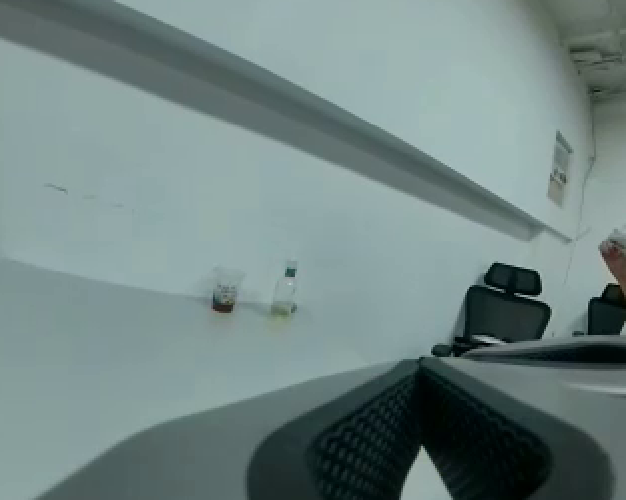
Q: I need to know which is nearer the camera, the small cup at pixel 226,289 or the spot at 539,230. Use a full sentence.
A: Between the small cup at pixel 226,289 and the spot at 539,230, the lens is nearest to the small cup at pixel 226,289.
